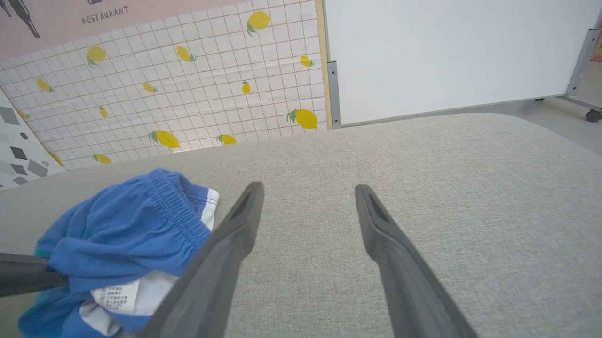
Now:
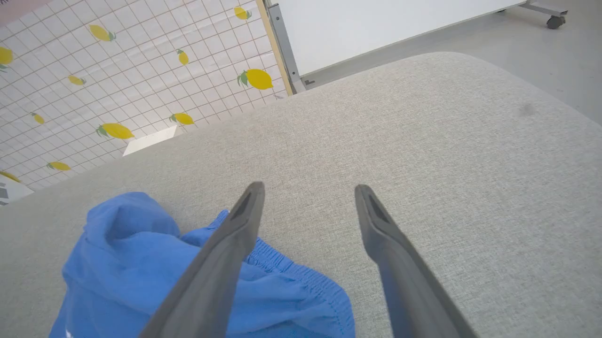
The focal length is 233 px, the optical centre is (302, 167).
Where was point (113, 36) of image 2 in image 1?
[193, 59]
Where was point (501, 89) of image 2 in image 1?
[563, 147]
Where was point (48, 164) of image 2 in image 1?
[94, 155]
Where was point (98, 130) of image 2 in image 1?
[150, 135]
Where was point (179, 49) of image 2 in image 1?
[245, 81]
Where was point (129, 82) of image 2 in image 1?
[193, 99]
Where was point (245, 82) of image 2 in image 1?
[293, 119]
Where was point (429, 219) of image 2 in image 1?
[509, 242]
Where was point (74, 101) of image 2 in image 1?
[140, 104]
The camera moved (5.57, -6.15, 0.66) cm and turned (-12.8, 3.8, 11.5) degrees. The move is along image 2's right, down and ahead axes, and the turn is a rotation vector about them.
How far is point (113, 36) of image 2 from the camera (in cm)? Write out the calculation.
In image 1: (193, 59)
Lens distortion: too large to triangulate
Estimated depth: about 66.9 cm
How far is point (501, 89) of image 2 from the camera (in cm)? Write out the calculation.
In image 1: (563, 147)
Lens distortion: too large to triangulate
Estimated depth: about 29.7 cm
